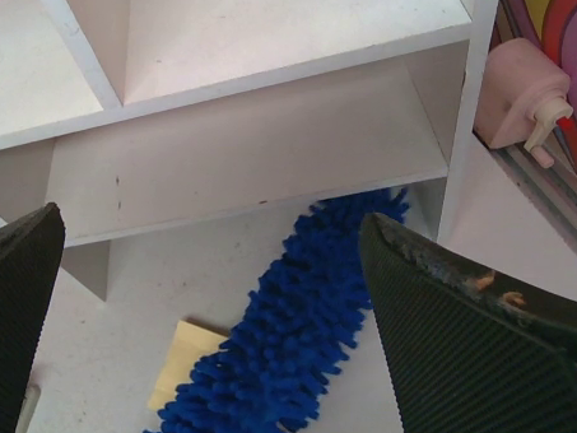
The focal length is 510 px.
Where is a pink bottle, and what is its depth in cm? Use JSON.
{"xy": [521, 102], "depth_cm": 42.7}
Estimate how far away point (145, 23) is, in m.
0.308
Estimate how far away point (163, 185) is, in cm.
40.0
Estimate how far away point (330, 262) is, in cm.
37.6
